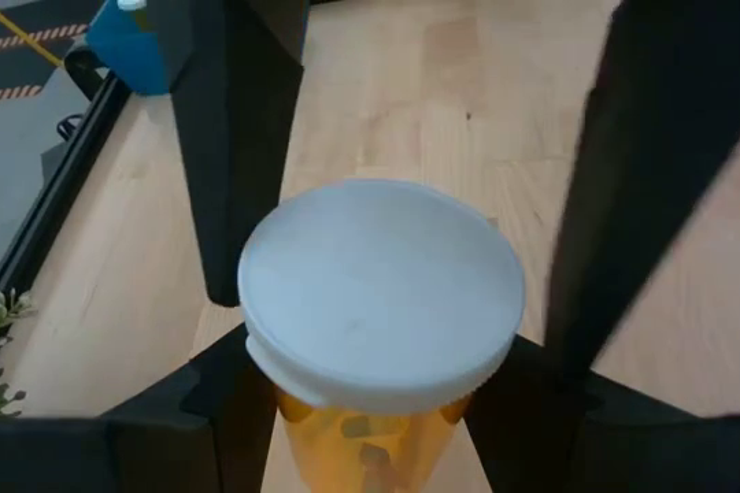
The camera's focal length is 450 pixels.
How wide does the hand have to open to take the white cap at pixel (381, 275)?
Just about 1.7 inches.

Guess how far the white cap at pixel (381, 275) is from the lens.
The depth is 2.7 inches.

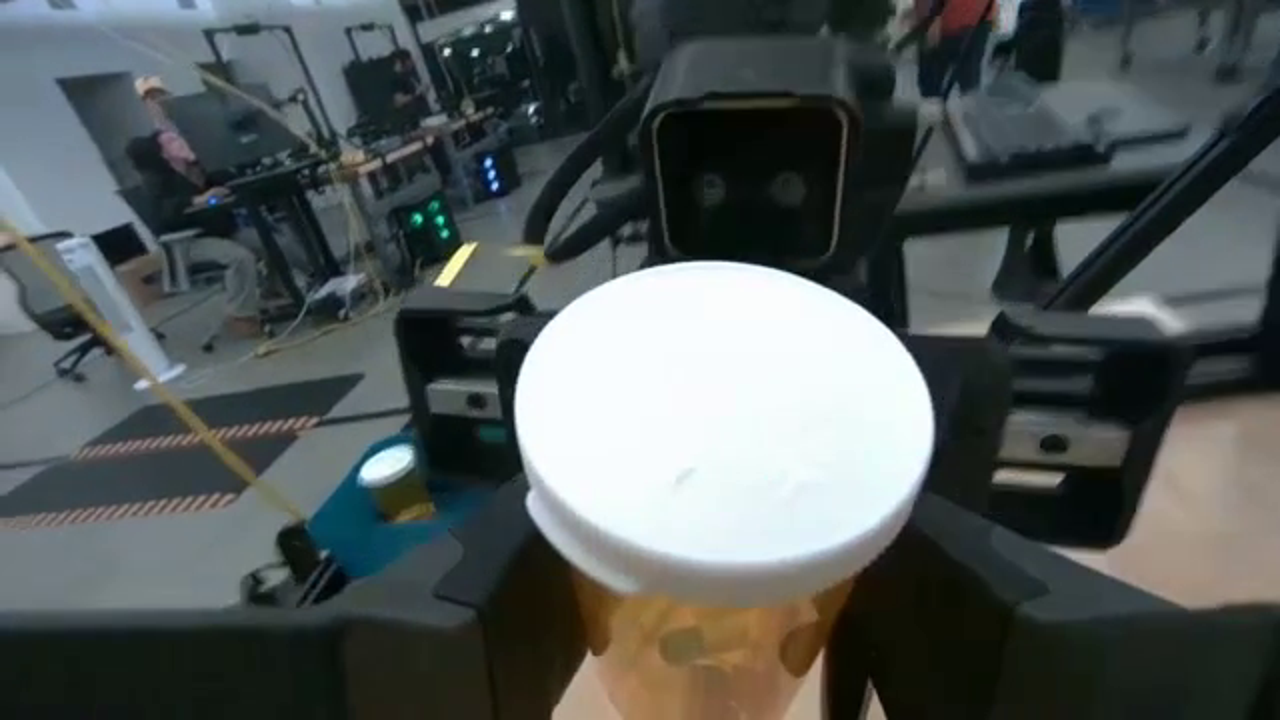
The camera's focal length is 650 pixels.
Guess how far the white cap at pixel (727, 407) is from the lens.
The depth is 2.7 inches.

